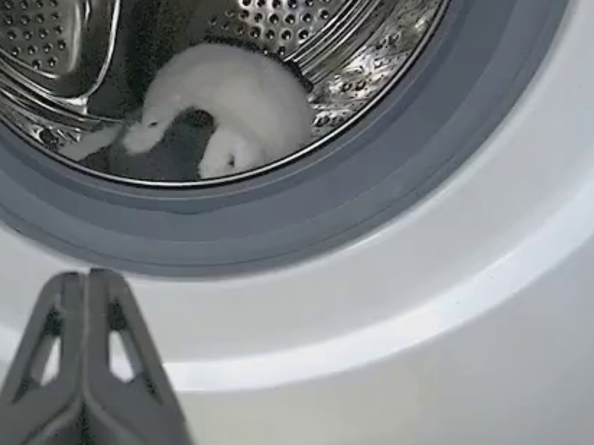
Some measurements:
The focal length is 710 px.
Need depth of the spot at <353, 263> from the camera.
Options: 171.9 cm | 336.5 cm | 87.8 cm | 44.8 cm

44.8 cm

how far is it the spot at <61, 223> to the spot at <185, 266>
Options: 14.7 cm | 8.1 cm

8.1 cm

Does the spot at <521, 428> or the spot at <353, 205> sit farther from the camera?
Options: the spot at <353, 205> | the spot at <521, 428>

the spot at <521, 428>

Distance, the spot at <353, 205> to the spot at <353, 263>?
Options: 6.3 cm | 4.2 cm

4.2 cm

Tell me if the spot at <185, 266> is beyond 20 cm from the camera.
Options: No | Yes

Yes

How far is the spot at <57, 192> from where the picture was taken?
Options: 131.5 cm | 22.8 cm | 40.9 cm | 73.3 cm

40.9 cm

Give the depth of the spot at <519, 39> relative to the camera.
Options: 18.3 cm | 26.6 cm | 12.6 cm | 38.7 cm

38.7 cm

What distance separates the spot at <61, 223> from the camera?
Options: 109.9 cm | 77.8 cm | 39.0 cm | 55.1 cm

39.0 cm

